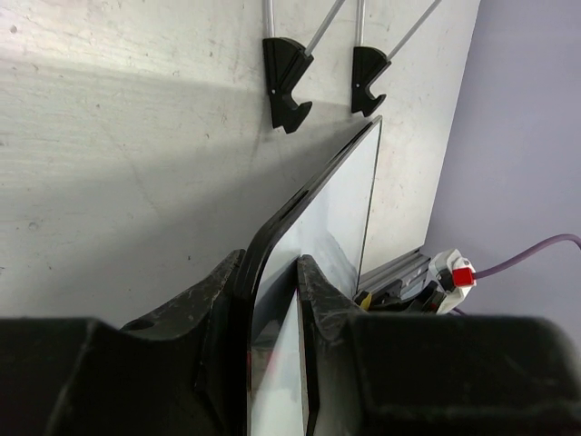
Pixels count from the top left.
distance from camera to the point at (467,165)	31 inches
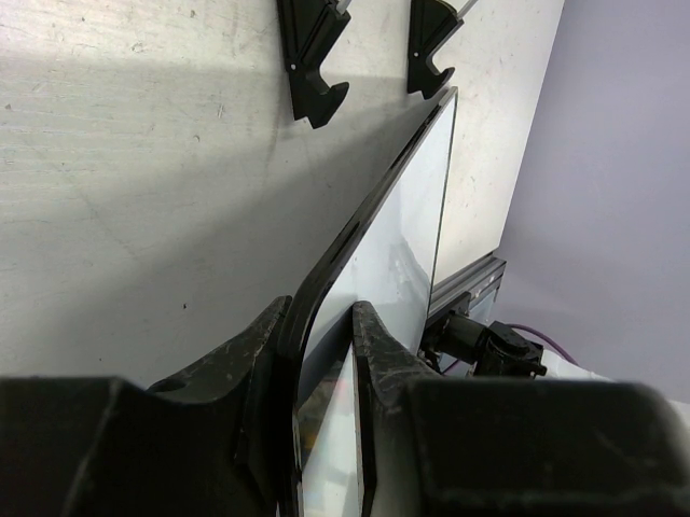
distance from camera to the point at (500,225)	30 inches
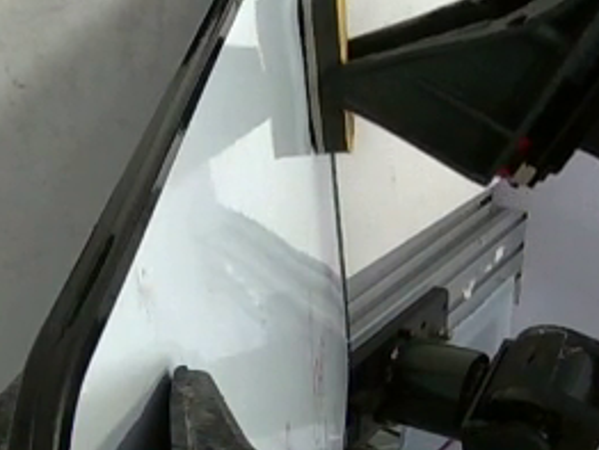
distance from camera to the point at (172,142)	6 inches
